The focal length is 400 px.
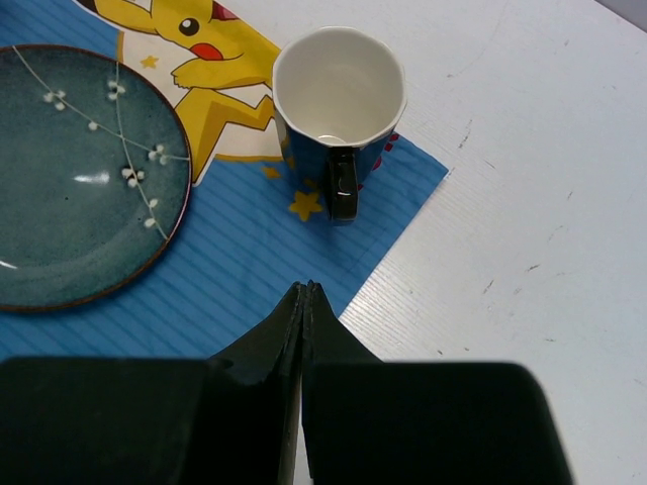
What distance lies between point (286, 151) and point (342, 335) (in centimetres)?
20.8

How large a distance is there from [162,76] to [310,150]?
20.2cm

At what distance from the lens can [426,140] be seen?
1.176ft

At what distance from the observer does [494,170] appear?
0.355 m

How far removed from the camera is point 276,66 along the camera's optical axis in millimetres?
240

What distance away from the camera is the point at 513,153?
36.0 centimetres

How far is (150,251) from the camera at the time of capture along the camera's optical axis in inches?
11.87

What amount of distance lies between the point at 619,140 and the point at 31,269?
52.0 centimetres

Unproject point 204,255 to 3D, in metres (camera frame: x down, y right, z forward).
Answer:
(0.005, -0.096, 0.319)

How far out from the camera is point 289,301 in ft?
0.402

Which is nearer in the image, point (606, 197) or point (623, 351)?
point (623, 351)

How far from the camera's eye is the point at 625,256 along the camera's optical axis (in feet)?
1.121

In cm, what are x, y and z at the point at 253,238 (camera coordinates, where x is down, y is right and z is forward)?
(-0.8, -5.8, 32.4)

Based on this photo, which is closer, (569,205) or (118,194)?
(118,194)

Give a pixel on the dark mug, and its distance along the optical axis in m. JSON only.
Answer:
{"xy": [339, 96], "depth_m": 0.274}

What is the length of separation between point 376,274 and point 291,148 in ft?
0.408

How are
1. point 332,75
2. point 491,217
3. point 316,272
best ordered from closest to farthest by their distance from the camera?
point 332,75, point 316,272, point 491,217

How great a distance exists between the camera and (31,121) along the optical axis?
33.0 cm
